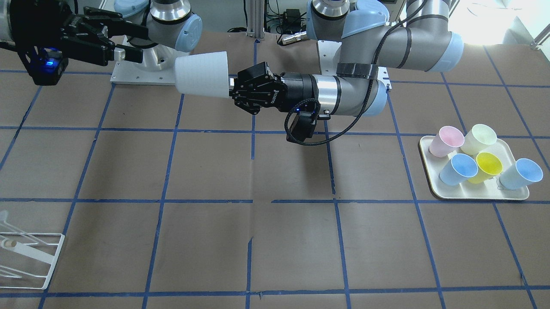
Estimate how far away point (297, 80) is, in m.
0.537
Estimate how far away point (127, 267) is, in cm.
74.8
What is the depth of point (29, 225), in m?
0.788
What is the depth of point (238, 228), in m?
0.813
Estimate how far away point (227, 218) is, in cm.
82.3
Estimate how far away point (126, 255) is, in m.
0.766
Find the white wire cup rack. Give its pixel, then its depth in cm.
(27, 260), 74.4 cm
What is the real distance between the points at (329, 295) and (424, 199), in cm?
39.8
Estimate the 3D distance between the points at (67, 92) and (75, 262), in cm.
58.4
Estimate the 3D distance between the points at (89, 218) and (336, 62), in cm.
94.0
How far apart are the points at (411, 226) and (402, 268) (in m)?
0.125
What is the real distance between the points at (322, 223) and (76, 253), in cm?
64.5
